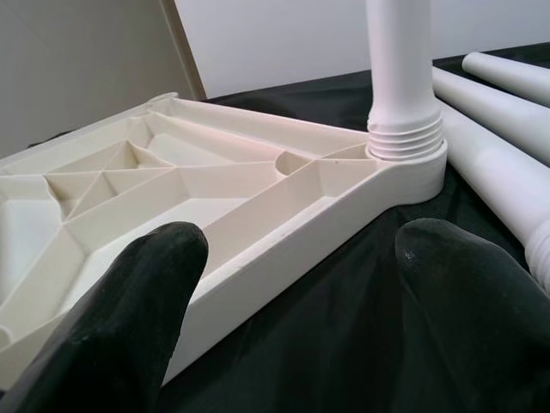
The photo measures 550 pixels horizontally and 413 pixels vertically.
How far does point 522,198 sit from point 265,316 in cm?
14.2

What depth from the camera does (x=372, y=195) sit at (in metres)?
0.221

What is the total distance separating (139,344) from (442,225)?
0.245 ft

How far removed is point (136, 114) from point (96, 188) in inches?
8.62

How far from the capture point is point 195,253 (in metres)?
0.090

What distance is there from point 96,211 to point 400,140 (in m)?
0.219

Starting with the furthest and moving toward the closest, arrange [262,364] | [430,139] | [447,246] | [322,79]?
[322,79], [430,139], [262,364], [447,246]

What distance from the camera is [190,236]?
0.090 meters

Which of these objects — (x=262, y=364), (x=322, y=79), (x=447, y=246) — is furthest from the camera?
(x=322, y=79)

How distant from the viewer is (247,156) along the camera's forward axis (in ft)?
1.063

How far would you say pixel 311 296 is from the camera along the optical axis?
18.5cm

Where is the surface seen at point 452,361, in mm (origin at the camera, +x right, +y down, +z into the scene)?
(38, 34, 73)

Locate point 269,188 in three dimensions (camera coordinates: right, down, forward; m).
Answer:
(-0.004, -0.009, 0.221)

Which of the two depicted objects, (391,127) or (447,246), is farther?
(391,127)

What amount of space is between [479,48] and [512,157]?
13.32 inches

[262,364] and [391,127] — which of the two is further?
[391,127]

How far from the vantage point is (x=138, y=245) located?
77 millimetres

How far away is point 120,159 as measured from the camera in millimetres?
380

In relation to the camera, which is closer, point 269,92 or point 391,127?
point 391,127

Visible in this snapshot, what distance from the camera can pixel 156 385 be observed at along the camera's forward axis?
7.0 cm

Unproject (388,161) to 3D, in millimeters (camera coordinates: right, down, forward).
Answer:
(73, -27, 224)

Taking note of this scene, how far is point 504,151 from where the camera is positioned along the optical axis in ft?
0.664

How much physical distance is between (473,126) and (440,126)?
0.034 metres
